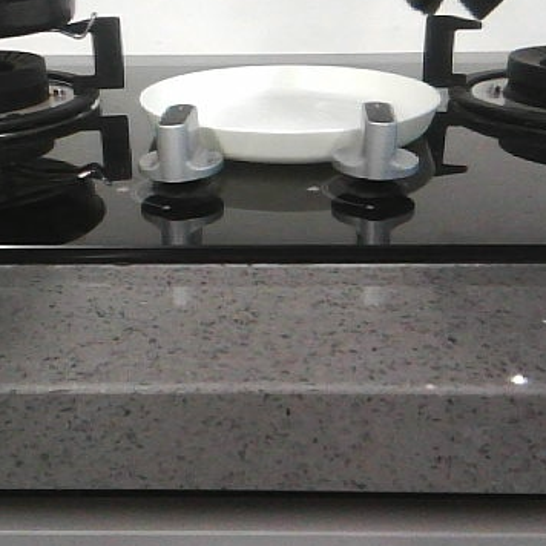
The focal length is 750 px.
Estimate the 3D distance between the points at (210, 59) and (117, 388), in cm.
60.7
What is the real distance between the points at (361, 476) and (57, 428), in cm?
9.8
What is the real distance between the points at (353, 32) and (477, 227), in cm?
25.8
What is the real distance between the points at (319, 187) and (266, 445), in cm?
18.9
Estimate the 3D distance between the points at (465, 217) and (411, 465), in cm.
63.8
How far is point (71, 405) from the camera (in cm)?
23.4
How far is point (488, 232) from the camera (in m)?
0.850
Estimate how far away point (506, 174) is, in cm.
82.8
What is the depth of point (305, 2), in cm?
76.5
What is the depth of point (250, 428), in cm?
23.7
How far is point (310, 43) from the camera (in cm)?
78.0
